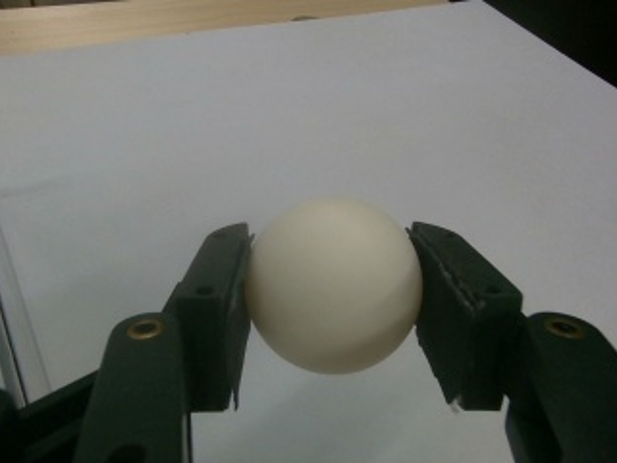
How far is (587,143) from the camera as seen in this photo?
37.4 centimetres

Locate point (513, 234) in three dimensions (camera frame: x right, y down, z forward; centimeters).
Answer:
(13.3, 0.2, 27.7)

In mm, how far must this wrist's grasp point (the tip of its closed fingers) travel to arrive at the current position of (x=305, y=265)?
45

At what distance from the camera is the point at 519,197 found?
30.3 cm

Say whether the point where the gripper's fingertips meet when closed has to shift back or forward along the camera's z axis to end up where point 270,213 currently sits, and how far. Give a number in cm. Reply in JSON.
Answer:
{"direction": "forward", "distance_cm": 12.5}

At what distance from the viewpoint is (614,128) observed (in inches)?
15.91

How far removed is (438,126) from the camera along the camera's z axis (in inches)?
13.22

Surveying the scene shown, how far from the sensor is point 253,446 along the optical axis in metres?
0.163

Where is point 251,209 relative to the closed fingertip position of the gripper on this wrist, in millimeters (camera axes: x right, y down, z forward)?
(-37, -20, 123)

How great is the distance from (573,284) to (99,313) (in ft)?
0.876

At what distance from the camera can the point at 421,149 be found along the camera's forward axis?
31.1cm

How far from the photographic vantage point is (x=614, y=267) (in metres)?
0.281

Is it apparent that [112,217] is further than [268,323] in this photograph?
Yes

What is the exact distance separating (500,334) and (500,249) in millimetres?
214

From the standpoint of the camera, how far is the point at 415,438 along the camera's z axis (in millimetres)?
181

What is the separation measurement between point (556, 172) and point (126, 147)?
31.5 cm

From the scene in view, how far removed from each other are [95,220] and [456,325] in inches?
7.49

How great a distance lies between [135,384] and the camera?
5.6 cm

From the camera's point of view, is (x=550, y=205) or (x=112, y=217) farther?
(x=550, y=205)

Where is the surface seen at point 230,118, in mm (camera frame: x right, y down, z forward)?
(-53, -76, 281)

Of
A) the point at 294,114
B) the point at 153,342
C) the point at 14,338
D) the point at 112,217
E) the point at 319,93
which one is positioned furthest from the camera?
the point at 319,93

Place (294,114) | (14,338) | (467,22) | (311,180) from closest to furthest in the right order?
(14,338)
(311,180)
(294,114)
(467,22)

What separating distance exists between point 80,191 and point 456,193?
0.763ft

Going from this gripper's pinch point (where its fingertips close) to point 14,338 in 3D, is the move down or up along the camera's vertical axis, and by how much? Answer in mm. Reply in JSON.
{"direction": "down", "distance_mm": 36}

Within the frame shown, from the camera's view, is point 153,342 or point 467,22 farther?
point 467,22

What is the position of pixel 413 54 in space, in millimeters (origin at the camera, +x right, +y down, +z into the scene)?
(99, -168, 402)

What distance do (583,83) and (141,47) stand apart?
43.7 centimetres
